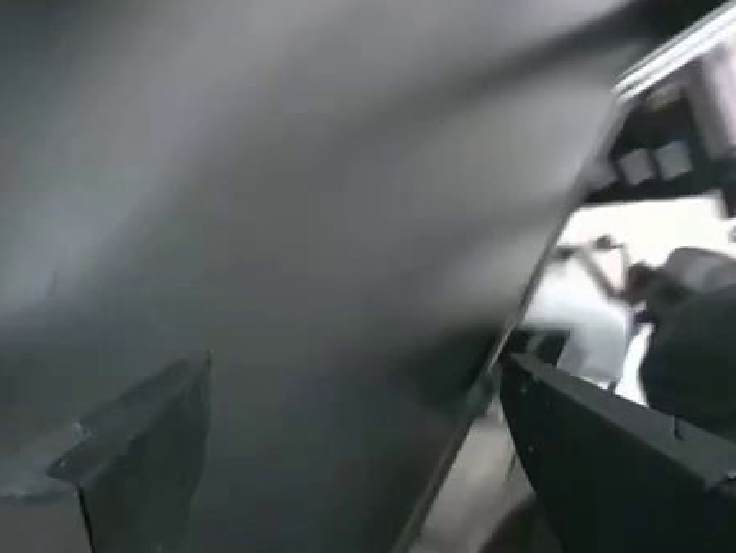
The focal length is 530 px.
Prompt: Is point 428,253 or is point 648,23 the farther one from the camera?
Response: point 648,23

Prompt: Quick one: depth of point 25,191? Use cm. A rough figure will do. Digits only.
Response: 18

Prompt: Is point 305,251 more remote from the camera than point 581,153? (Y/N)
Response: N

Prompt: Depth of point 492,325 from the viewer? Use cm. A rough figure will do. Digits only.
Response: 38

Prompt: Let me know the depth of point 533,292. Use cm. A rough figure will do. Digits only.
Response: 41

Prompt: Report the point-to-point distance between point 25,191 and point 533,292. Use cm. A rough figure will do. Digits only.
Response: 34

